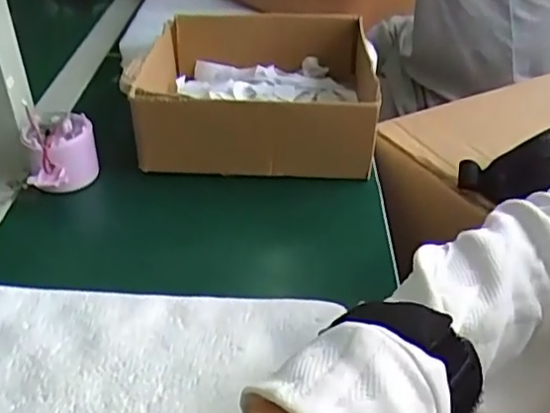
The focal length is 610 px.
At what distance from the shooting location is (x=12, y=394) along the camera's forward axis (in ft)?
1.09

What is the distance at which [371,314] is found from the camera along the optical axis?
0.27 m

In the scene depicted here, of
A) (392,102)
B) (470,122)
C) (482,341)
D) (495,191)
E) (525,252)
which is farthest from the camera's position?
(392,102)

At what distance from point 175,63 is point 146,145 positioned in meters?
0.16

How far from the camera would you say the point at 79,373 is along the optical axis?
340 mm

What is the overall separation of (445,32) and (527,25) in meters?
0.12

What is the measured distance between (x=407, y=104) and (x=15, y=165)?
72.9 cm

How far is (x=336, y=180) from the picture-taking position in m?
0.51

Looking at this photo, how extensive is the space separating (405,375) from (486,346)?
0.181 feet

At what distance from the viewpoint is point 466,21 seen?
29.51 inches

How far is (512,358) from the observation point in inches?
11.65

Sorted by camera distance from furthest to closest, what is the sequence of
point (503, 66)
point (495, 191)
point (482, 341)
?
point (503, 66), point (495, 191), point (482, 341)

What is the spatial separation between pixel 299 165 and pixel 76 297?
205 millimetres

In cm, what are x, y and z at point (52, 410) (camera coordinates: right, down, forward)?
(-11.7, 10.8, 32.1)

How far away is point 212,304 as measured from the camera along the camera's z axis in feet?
1.26

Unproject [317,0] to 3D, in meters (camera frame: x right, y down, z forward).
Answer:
(0.050, -0.244, 0.718)

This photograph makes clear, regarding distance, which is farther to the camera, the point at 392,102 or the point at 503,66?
the point at 392,102

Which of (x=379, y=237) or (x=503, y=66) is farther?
(x=503, y=66)

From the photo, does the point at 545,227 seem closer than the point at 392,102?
Yes

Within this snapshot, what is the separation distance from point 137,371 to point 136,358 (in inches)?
0.40

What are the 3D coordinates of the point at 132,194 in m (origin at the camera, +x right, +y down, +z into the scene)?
(-0.121, -0.010, 0.510)

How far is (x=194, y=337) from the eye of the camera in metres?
0.36

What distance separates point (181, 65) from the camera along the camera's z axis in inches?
25.64
